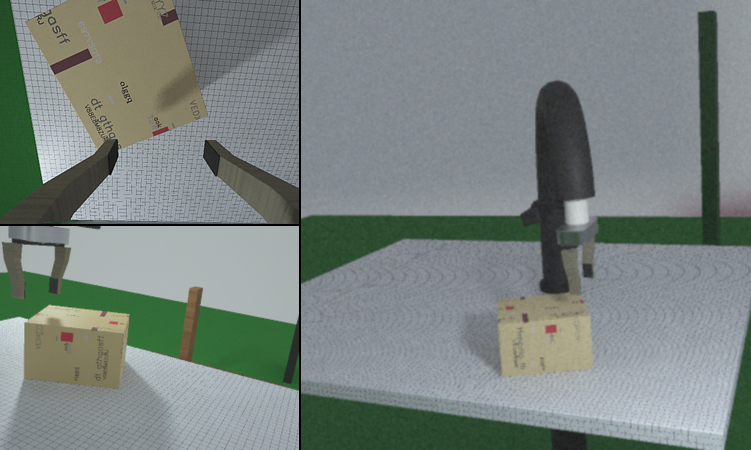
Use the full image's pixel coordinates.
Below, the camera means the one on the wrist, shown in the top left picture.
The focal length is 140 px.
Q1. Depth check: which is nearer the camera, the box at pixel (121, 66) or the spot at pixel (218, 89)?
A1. box at pixel (121, 66)

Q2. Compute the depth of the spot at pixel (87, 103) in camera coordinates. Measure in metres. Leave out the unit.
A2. 0.152

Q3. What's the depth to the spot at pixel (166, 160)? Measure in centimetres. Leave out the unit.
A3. 28.2

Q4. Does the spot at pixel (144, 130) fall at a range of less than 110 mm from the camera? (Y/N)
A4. N

